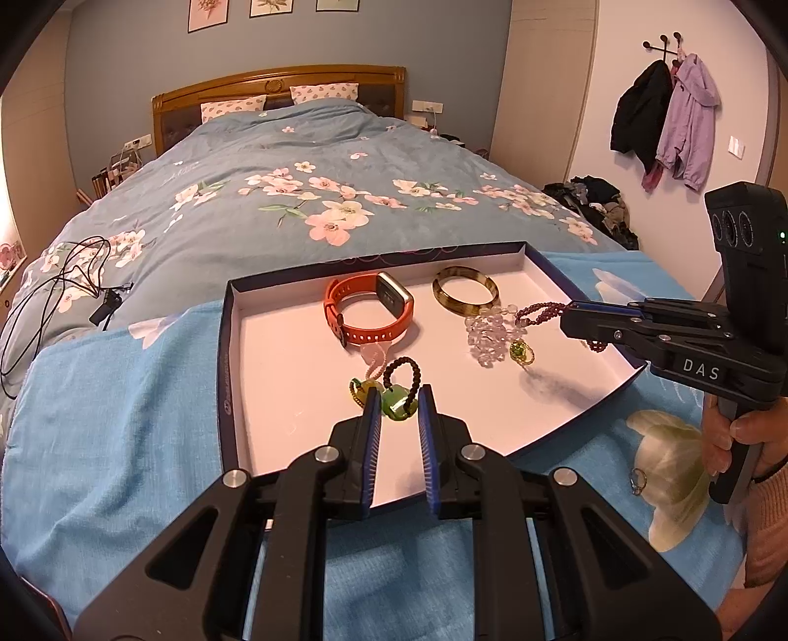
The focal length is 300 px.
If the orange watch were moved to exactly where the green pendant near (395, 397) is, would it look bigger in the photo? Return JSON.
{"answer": "yes"}

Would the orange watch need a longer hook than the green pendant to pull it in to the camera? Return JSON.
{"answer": "yes"}

